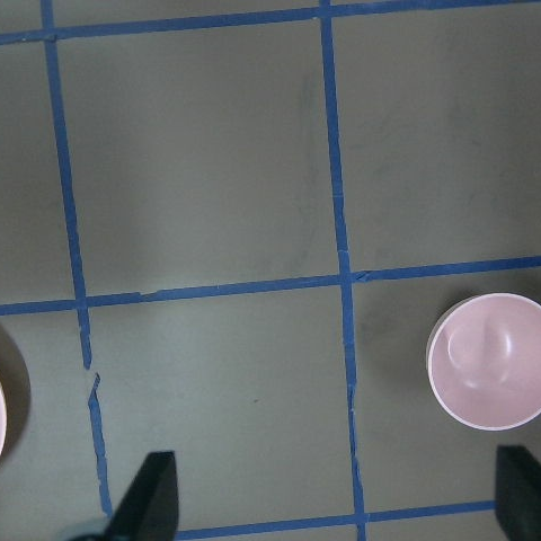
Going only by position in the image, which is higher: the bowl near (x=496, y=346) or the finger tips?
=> The bowl near (x=496, y=346).
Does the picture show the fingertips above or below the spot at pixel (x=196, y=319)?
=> Below.
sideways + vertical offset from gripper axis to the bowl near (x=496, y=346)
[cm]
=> 17.8 cm right and 4.8 cm down.
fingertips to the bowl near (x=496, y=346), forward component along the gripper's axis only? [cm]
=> Roughly 33.7 cm.
